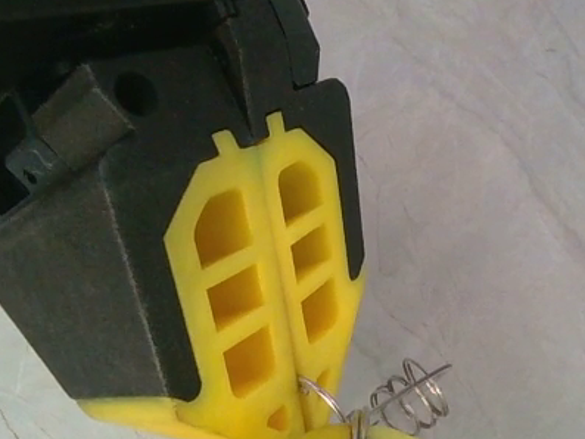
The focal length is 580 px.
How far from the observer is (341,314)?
11.5cm

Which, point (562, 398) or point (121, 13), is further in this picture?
point (562, 398)

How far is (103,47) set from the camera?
82 mm

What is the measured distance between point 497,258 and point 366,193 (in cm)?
8.9

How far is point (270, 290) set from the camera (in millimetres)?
98

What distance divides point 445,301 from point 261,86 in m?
0.247

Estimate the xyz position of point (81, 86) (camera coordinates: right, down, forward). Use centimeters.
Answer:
(-2.6, -1.7, 7.7)

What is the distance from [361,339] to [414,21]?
287 millimetres

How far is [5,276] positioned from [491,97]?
0.399m

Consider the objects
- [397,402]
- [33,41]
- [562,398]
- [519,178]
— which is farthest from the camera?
[519,178]

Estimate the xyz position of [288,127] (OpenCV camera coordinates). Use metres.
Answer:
(-0.001, -0.015, 0.099)

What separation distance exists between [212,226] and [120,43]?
1.15 inches

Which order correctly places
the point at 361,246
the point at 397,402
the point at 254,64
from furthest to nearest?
the point at 397,402 → the point at 361,246 → the point at 254,64

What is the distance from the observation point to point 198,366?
0.280 feet

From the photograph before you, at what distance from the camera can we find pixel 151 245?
0.078 meters

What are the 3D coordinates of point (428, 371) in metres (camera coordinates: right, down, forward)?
(0.069, 0.078, 0.288)

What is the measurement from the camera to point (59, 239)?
0.275 feet

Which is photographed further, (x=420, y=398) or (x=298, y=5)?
(x=420, y=398)

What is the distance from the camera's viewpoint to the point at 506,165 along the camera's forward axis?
1.281ft

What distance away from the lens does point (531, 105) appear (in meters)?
0.437

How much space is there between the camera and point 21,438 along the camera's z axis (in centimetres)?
23.3

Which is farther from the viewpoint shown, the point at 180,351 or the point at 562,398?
the point at 562,398

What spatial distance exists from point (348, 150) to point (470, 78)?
0.361 metres
